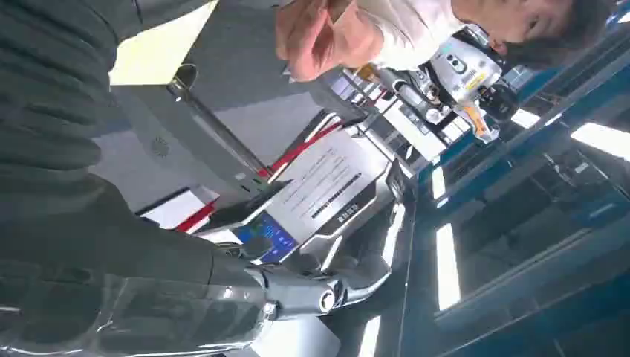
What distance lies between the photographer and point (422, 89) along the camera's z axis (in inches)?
75.93

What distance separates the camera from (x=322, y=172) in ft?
19.12

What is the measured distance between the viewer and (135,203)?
8.223 ft

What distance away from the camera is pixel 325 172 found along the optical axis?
5817 millimetres
